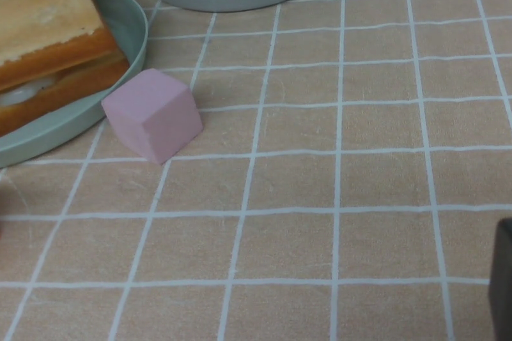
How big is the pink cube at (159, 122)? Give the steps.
Physical span ≈ 4.8 cm
Endpoints: (130, 80), (179, 150)
Apparent span = sqrt((179 - 130)^2 + (150 - 80)^2) = 85 px
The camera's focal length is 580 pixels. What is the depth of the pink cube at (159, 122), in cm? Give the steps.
Distance from the camera = focal length * physical span / apparent span = 580 * 4.8 / 85 = 32.8 cm
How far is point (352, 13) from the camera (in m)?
0.42
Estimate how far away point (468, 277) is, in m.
0.25
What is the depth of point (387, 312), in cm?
24.7
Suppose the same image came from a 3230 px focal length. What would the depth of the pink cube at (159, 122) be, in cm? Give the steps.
Distance from the camera = focal length * physical span / apparent span = 3230 * 4.8 / 85 = 182.4 cm
